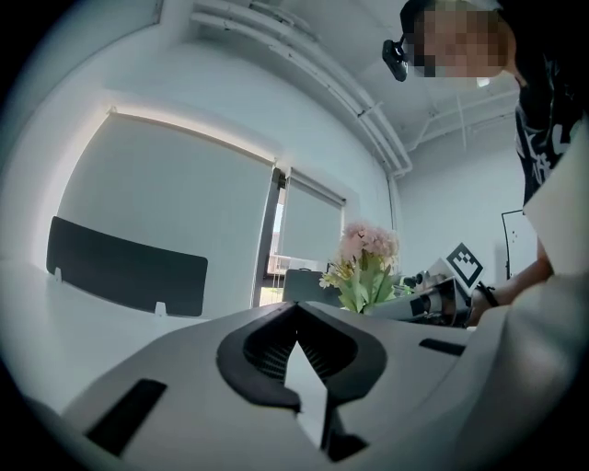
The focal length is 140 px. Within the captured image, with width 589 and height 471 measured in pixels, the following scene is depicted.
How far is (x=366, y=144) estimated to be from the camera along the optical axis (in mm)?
1697

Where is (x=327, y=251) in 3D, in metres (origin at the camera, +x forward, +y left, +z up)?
(1.149, -0.276, -0.142)

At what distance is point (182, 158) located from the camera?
0.566m

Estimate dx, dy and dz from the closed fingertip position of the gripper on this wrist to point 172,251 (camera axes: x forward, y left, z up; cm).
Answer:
(28.8, 44.1, -0.6)

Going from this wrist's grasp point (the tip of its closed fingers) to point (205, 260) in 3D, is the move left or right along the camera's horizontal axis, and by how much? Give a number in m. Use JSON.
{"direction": "left", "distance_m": 0.339}

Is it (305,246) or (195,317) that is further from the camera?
(305,246)

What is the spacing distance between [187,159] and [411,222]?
2.673 metres

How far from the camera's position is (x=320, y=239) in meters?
1.121

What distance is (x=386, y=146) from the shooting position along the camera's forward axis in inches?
59.81

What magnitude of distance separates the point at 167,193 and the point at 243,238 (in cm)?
45.3

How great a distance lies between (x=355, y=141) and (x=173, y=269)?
2092mm

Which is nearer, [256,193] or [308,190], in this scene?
[256,193]

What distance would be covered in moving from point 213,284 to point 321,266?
852 mm

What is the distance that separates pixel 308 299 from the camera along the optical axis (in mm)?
677

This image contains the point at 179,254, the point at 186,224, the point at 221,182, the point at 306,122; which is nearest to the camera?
the point at 179,254

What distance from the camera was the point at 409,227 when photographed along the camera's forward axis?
1775mm

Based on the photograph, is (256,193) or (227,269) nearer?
(227,269)

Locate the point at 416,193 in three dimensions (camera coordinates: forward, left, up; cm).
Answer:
(175.7, -195.8, 66.4)

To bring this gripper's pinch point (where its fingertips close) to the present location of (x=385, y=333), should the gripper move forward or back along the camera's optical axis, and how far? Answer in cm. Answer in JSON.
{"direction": "back", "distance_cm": 5.6}

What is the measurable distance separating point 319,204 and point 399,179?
6.466ft

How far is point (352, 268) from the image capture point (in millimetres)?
203

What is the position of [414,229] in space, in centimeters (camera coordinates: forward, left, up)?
(171.9, -182.0, 8.1)

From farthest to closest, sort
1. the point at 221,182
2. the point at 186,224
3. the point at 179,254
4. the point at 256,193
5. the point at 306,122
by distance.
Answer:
the point at 306,122
the point at 256,193
the point at 221,182
the point at 186,224
the point at 179,254

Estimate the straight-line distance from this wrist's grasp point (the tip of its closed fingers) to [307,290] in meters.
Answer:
0.621

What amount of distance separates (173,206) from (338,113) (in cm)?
193.6

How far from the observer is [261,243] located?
86.5 cm

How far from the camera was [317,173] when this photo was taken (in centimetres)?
102.8
